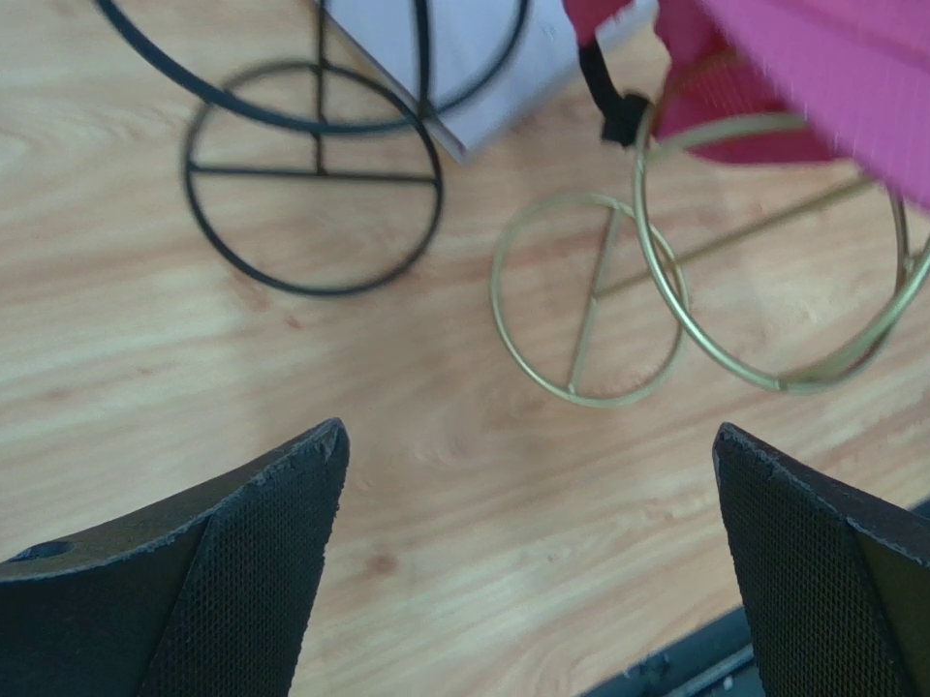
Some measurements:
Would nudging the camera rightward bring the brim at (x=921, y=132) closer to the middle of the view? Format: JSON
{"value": "yes"}

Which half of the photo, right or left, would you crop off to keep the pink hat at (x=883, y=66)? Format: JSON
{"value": "left"}

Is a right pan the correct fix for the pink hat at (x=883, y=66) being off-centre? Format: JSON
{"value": "yes"}

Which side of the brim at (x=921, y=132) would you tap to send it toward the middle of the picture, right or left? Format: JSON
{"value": "right"}

